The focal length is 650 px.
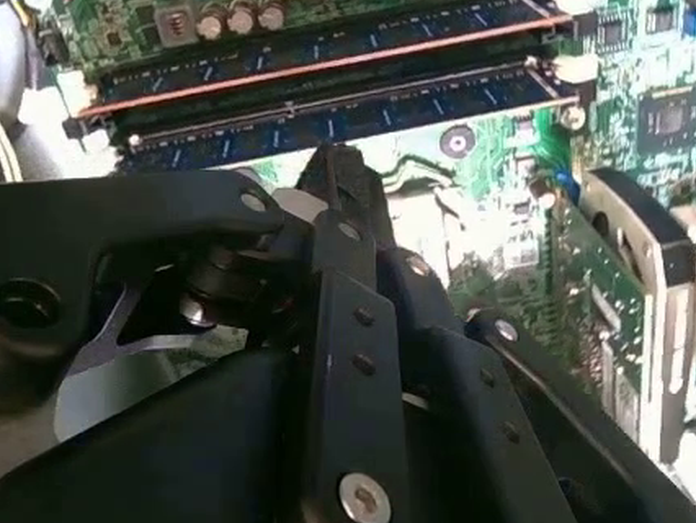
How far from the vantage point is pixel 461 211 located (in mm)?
234

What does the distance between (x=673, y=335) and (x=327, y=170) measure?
10.8cm

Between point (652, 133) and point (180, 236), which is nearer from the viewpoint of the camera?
point (180, 236)

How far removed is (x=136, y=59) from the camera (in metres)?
0.194

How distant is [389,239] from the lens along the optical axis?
13.3cm

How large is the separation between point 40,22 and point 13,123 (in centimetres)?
4.1

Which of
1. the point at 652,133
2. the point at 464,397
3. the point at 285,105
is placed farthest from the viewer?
the point at 652,133

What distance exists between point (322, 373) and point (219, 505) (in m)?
0.019

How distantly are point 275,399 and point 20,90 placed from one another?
0.178 m

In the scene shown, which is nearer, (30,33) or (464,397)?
(464,397)

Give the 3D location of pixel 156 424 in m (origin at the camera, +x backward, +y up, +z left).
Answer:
(-0.068, -0.017, 0.020)

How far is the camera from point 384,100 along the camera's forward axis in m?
0.190

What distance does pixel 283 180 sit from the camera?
22.2cm

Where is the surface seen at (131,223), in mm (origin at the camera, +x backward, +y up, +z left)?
(-87, 5, 30)

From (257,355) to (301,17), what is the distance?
131mm

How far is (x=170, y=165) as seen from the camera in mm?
184

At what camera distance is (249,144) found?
0.602 ft

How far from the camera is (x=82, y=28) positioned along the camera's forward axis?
0.188 metres

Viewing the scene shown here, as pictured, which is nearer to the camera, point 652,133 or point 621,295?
point 621,295

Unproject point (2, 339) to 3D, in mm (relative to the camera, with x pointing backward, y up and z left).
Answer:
(-63, -8, 34)

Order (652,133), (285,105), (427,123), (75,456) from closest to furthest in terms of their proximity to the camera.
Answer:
(75,456) → (427,123) → (285,105) → (652,133)

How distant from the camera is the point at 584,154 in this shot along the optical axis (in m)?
0.225

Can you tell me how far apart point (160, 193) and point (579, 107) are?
164 mm
